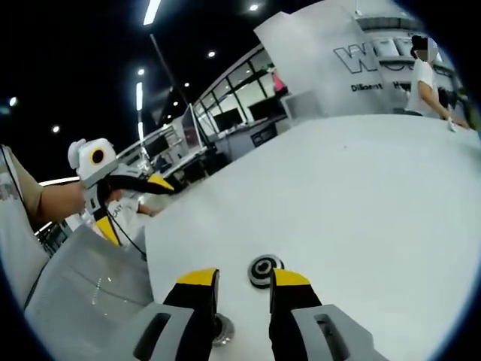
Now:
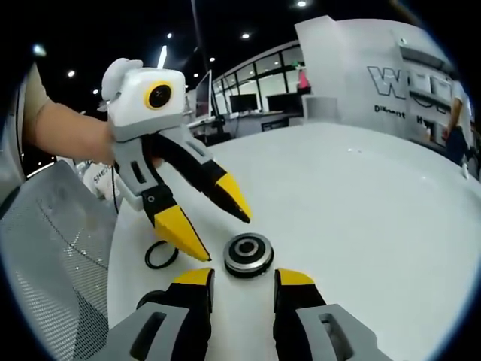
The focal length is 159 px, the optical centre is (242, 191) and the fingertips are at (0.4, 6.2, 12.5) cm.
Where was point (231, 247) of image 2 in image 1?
[253, 269]
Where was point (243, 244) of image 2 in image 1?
[260, 265]
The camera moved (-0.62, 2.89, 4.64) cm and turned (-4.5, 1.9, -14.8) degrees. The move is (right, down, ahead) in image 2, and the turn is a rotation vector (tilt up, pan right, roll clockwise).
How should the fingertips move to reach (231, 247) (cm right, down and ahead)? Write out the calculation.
Match in image 1: (253, 269)
Lens distortion: small
With the camera's turn undone = (253, 269) rotated by (4.5, -1.9, 14.8) degrees = (229, 254)
Shift in y = 254 - 247 = 7 px, too small to triangulate
Depth by eye ≈ 13.3 cm
Right of the camera ≈ -0.9 cm
Down from the camera ≈ 4.9 cm
Offset = (right, down, depth) - fingertips = (-0.9, 4.9, 13.3) - (0.4, 6.2, 12.5) = (-1.3, -1.3, 0.8) cm
Between the fingers? maybe
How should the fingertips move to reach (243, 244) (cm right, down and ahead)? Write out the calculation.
Match in image 1: (260, 265)
Lens distortion: small
With the camera's turn undone = (260, 265) rotated by (4.5, -1.9, 14.8) degrees = (237, 252)
Shift in y = 252 - 244 = 8 px, too small to triangulate
Depth by eye ≈ 13.2 cm
Right of the camera ≈ 0.1 cm
Down from the camera ≈ 4.6 cm
Offset = (right, down, depth) - fingertips = (0.1, 4.6, 13.2) - (0.4, 6.2, 12.5) = (-0.3, -1.6, 0.7) cm
Between the fingers? maybe
